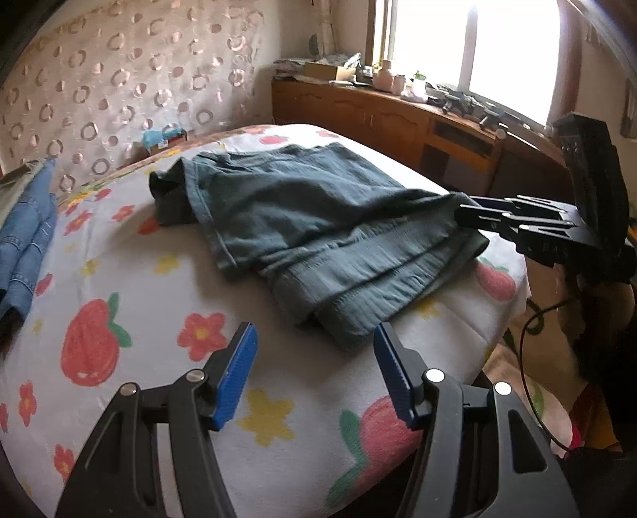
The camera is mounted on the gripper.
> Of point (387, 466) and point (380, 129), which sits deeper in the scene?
point (380, 129)
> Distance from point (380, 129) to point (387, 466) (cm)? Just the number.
150.4
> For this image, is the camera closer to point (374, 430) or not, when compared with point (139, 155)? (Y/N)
Y
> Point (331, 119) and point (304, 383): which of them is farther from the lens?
point (331, 119)
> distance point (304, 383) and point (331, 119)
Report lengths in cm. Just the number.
173.6
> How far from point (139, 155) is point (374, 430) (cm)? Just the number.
211.9
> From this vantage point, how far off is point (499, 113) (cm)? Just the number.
82.9
